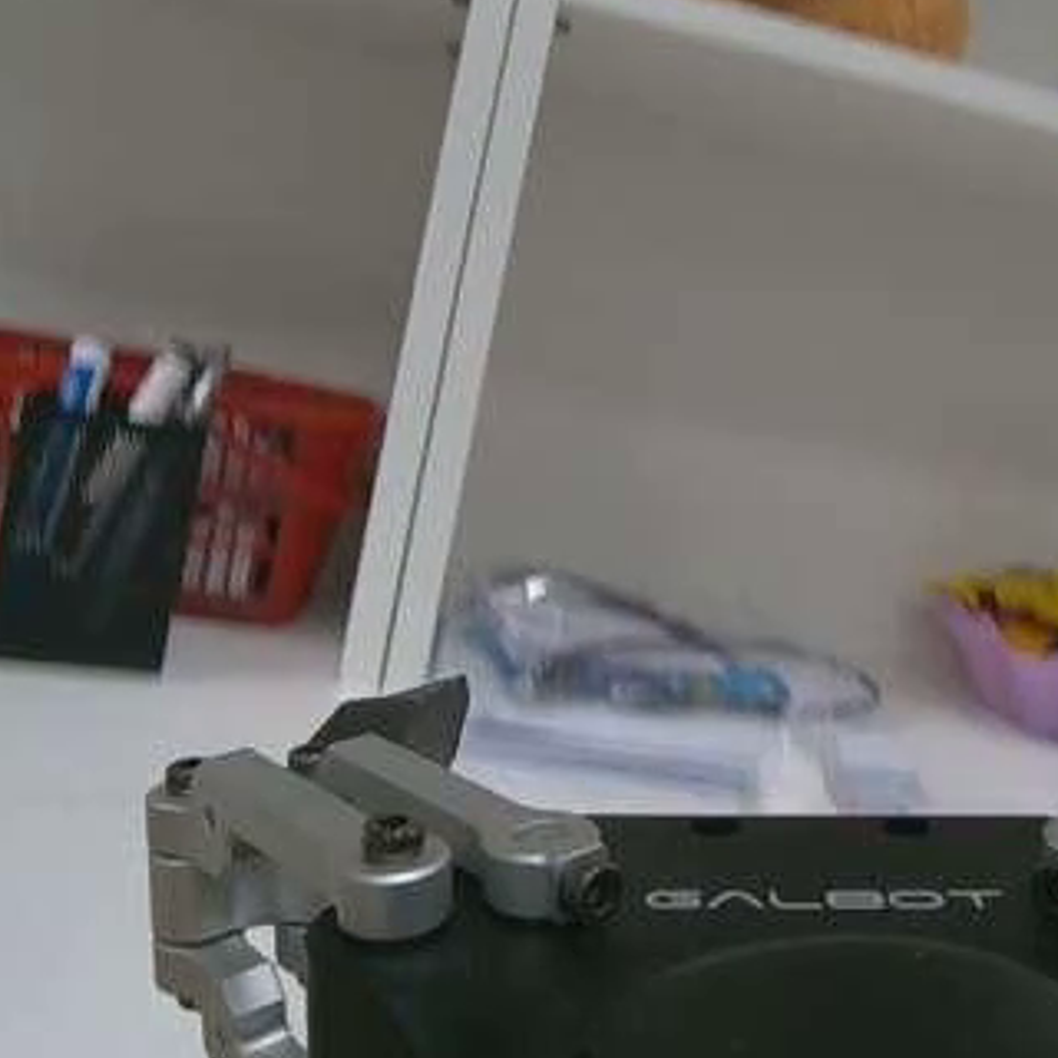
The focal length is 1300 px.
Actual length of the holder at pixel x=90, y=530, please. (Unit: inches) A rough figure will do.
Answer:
4 inches or so.
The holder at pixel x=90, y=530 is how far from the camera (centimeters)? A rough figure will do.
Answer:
Estimated at 53 centimeters.
